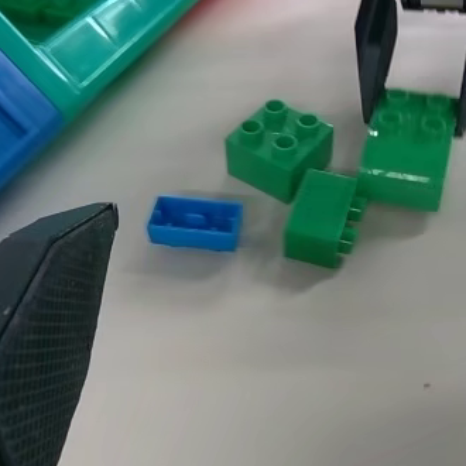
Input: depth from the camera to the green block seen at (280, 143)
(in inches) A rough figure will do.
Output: 9in
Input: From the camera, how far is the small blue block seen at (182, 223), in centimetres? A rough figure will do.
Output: 21cm
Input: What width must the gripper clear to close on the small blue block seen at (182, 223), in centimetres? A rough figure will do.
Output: 2cm
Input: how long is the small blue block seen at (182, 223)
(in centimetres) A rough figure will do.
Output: 3cm
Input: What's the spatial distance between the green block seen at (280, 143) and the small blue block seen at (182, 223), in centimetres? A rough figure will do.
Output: 5cm
